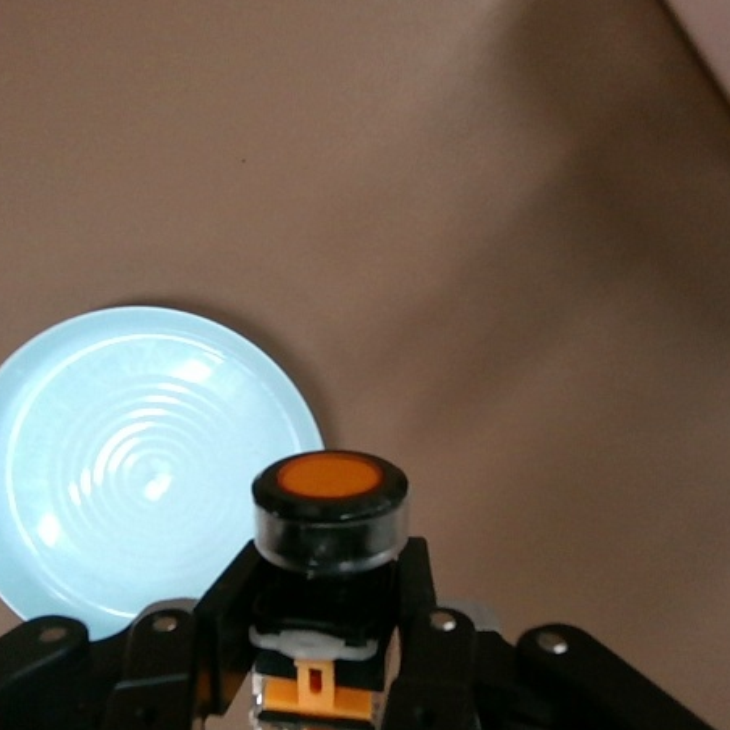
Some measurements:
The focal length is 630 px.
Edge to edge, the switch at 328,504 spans 3 centimeters.
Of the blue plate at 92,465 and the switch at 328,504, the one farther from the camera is the blue plate.
